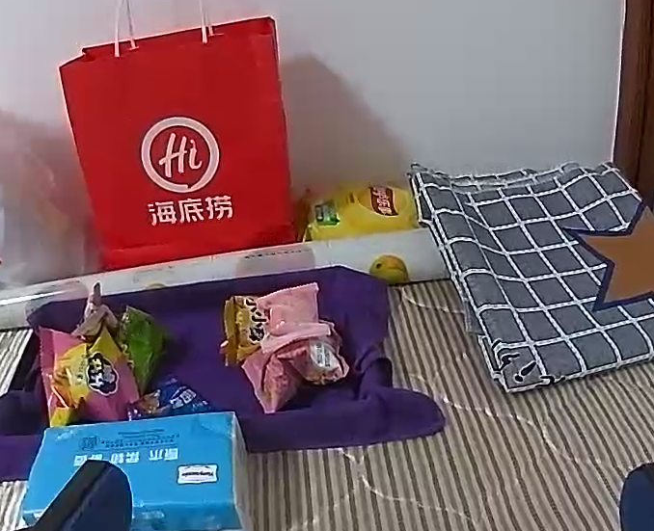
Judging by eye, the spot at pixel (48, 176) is 65 centimeters from the camera.
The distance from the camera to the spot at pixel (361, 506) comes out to 40 centimeters.
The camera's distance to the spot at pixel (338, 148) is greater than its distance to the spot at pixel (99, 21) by 11 centimeters.
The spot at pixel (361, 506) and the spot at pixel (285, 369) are 13 centimeters apart.
